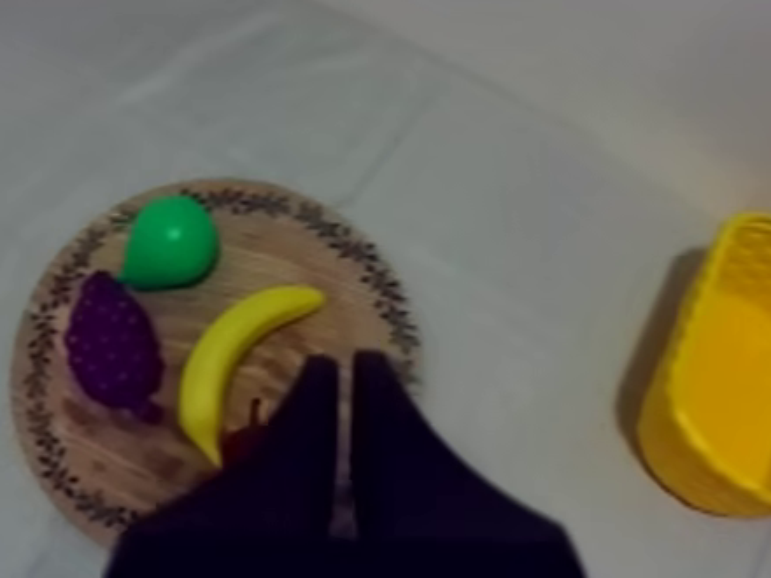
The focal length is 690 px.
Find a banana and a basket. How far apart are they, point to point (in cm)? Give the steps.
Banana: pixel (230, 358), depth ≈ 45.7 cm
Basket: pixel (766, 366), depth ≈ 51.2 cm
Difference in the image plane ≈ 43.8 cm
Depth difference = 51.2 - 45.7 = 5.5 cm
Straight-line distance = √(difference in the image plane² + depth difference²) = √(43.8² + 5.5²) = 44.1 cm
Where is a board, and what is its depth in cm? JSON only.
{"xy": [297, 249], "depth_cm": 52.5}
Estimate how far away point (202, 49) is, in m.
0.623
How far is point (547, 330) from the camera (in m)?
0.517
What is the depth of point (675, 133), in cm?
54.9
